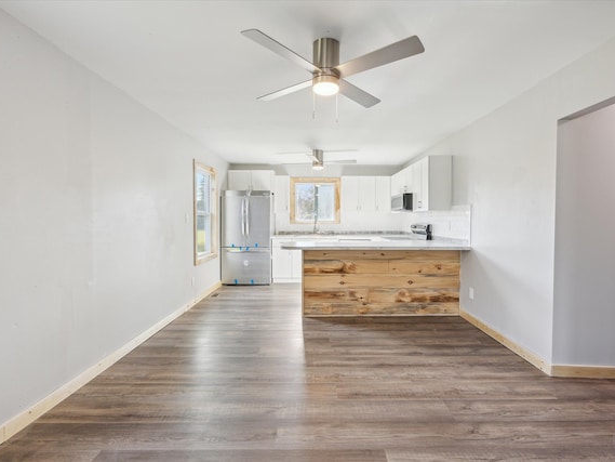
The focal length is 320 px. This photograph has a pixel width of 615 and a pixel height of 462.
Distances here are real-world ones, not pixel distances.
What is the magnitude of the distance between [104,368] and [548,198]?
366 cm

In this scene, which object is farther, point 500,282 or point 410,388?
point 500,282

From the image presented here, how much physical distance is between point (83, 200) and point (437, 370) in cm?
291

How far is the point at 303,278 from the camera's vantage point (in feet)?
12.5

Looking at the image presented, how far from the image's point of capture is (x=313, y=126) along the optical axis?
3710 millimetres

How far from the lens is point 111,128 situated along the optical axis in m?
2.66

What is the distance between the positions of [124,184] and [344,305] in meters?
2.60

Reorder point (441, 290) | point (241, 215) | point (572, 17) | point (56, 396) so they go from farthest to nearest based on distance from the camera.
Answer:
point (241, 215), point (441, 290), point (56, 396), point (572, 17)

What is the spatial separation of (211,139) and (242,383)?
3.23 meters

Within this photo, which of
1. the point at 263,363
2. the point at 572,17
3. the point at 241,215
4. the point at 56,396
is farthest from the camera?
the point at 241,215

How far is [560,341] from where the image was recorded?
2.32m

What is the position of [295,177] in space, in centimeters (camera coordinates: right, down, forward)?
(-22, -105, 636)

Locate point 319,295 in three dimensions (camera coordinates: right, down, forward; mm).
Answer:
(151, 780, 3833)

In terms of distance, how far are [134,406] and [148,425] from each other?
10.5 inches

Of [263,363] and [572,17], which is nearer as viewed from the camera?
[572,17]

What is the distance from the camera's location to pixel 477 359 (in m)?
2.63

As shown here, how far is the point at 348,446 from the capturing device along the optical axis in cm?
166

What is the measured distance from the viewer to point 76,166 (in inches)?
89.5

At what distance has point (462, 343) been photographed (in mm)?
2979

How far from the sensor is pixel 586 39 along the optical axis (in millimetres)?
1859

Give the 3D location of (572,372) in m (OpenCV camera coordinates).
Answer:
(1.99, 1.06, 2.31)

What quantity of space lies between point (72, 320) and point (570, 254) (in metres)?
3.55
